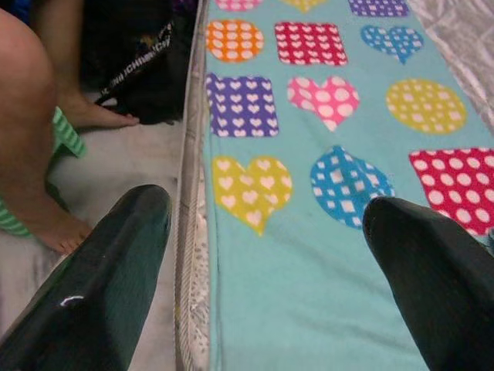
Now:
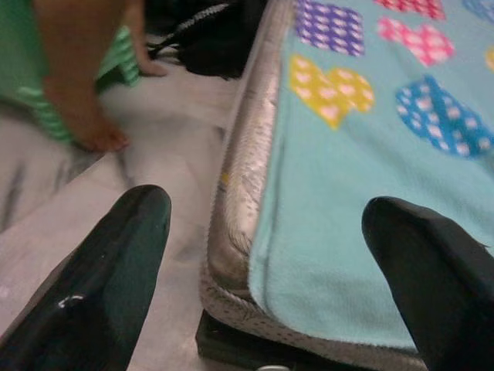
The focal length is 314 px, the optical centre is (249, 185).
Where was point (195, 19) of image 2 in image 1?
[124, 74]
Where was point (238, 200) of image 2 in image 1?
[190, 338]
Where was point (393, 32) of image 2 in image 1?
[302, 95]
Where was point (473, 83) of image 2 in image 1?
[378, 135]
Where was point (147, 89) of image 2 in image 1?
[96, 155]
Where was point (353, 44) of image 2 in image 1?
[267, 121]
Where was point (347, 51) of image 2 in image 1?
[263, 132]
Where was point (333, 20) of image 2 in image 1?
[246, 96]
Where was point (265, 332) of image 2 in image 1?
out of view
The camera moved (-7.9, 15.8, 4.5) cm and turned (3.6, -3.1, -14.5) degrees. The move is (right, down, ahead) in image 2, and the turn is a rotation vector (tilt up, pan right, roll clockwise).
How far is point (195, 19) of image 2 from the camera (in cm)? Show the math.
Match in image 1: (124, 74)
Lens distortion: small
Without the rotation = (124, 74) rotated by (-3.6, 3.1, 14.5) degrees = (173, 73)
Shift in y = 73 - 19 = 54 px
Pixels from centre = 73 - 185 = -112 px
Depth = (focal length * move down - pixels from centre * move ahead) / shift = (314 * 15.8 - (-112) * 4.5) / 54 = (4961.2 - (-504)) / 54 = 5465.2 / 54 = 101.2 cm
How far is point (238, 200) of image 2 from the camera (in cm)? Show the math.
Match in image 1: (190, 338)
Lens distortion: small
Without the rotation = (190, 338) rotated by (-3.6, 3.1, 14.5) degrees = (166, 343)
Shift in y = 343 - 200 = 143 px
Pixels from centre = 343 - 185 = 158 px
Depth = (focal length * move down - pixels from centre * move ahead) / shift = (314 * 15.8 - 158 * 4.5) / 143 = (4961.2 - 711) / 143 = 4250.2 / 143 = 29.7 cm
